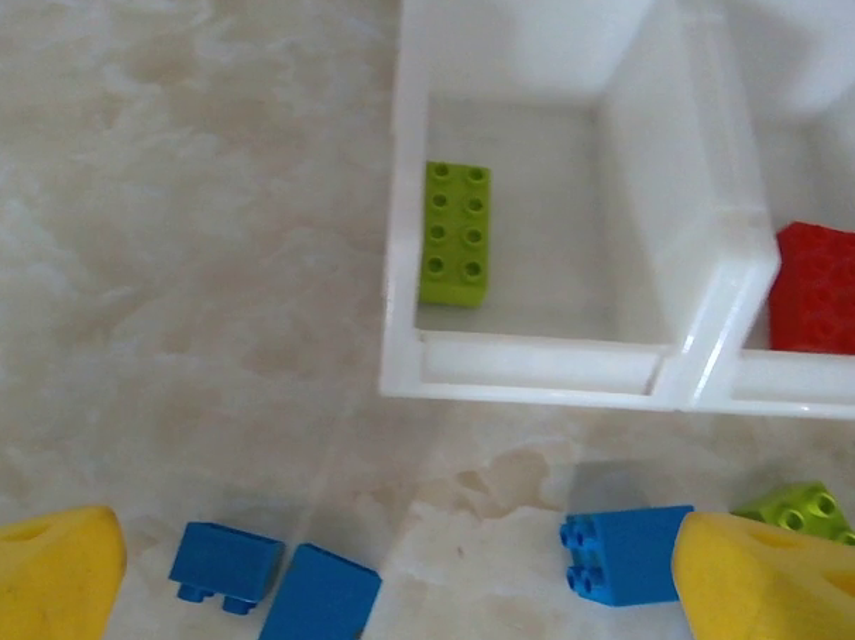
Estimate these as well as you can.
Q: Is the gripper's aim off the lime green lego at column 457, row 189 by no more than 22 millimetres? (yes/no)
A: No
Q: Estimate the straight-line distance from the gripper tips to the red lego at column 813, row 295. Use mm. A rough figure will do.
A: About 252 millimetres
Q: How far must you still advance to be level with the lime green lego at column 457, row 189 (mm)? A rough figure will do.
A: About 187 millimetres
